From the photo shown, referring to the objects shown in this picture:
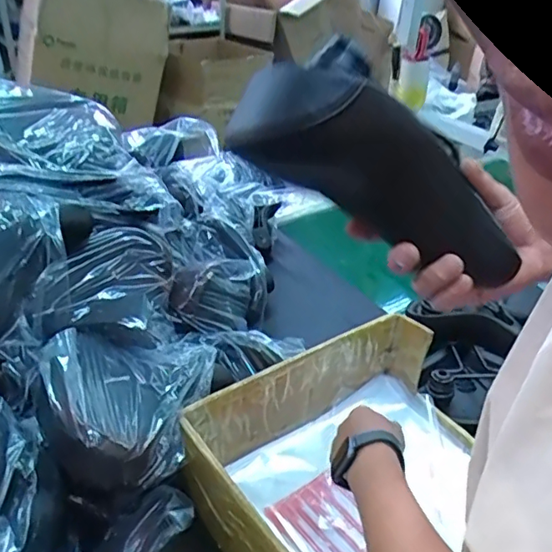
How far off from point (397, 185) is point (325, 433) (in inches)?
20.88

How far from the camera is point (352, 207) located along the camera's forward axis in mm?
411

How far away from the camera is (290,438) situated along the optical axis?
2.817 feet

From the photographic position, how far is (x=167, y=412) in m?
0.686

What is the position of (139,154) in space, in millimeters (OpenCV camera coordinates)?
(-254, -226, 1013)

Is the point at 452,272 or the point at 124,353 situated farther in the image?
the point at 124,353

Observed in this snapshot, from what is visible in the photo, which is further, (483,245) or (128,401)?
(128,401)

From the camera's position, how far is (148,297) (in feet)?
2.652

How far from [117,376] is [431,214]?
19.38 inches

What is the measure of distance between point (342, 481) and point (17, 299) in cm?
47.6

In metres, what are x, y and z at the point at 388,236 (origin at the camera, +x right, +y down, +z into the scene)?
(0.090, -0.031, 0.433)

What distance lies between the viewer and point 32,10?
2134 millimetres

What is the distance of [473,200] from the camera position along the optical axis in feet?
1.414

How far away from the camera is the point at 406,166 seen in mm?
415

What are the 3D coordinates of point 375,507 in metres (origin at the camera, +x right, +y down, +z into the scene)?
(0.094, 0.220, 0.517)

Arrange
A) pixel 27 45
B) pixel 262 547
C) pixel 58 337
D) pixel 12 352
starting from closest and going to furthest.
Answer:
pixel 262 547
pixel 58 337
pixel 12 352
pixel 27 45

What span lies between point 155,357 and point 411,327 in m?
0.403

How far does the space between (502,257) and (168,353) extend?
0.484 m

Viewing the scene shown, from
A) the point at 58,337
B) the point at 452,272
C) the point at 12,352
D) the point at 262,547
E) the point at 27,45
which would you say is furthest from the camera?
the point at 27,45

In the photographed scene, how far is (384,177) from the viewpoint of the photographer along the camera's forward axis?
413mm

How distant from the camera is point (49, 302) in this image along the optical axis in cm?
76.3

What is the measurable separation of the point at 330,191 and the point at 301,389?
48.8 cm

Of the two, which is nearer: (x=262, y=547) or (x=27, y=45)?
(x=262, y=547)
